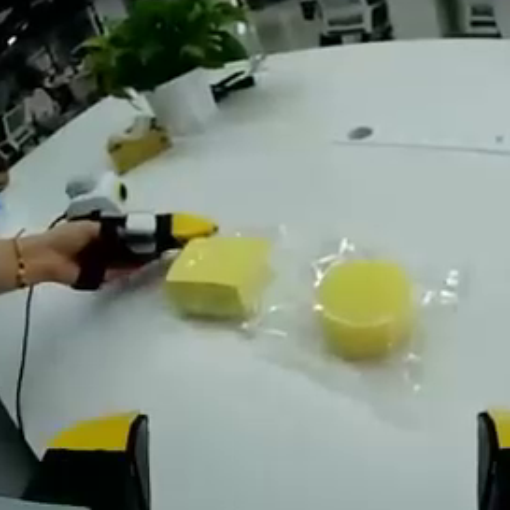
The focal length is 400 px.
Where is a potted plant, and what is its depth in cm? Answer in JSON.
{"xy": [152, 55], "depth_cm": 67.4}
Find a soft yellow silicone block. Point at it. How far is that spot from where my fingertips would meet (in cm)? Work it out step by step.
Where the fingertips would meet: pixel (344, 406), depth: about 12.8 cm
Soft yellow silicone block: pixel (219, 275), depth: about 36.0 cm
Forward = object depth - fingertip depth = 36.0 - 12.8 = 23.2 cm
Right of the fingertips: about -9.7 cm
Down from the fingertips: about -2.7 cm
Straight-line distance = sqrt(forward^2 + right^2 + down^2) = sqrt(23.2^2 + (-9.7)^2 + (-2.7)^2) = 25.3 cm
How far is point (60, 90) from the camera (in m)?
4.421
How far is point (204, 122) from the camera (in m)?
0.837
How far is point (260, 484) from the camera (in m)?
0.239
